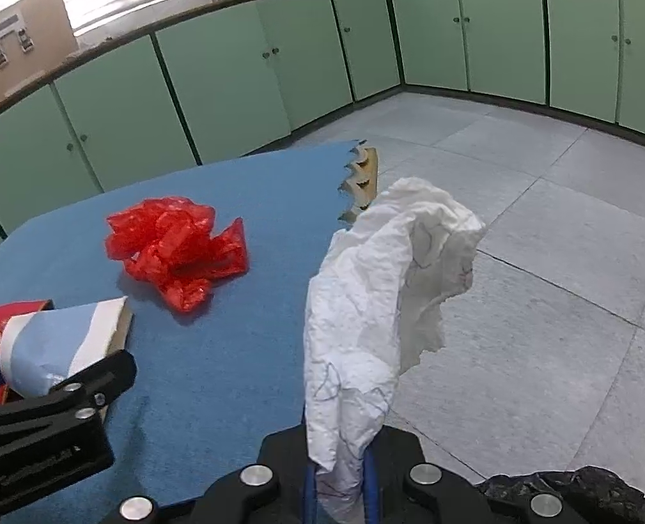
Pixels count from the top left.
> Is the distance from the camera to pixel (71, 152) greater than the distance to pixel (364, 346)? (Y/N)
Y
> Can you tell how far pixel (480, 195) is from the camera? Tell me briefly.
About 1.177 metres from the camera.
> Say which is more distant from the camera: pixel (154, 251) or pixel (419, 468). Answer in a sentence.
The farther one is pixel (154, 251).
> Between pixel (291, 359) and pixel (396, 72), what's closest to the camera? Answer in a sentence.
Pixel (291, 359) is closer to the camera.
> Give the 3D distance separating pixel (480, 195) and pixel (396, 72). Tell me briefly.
Best guess: 1.346 metres.
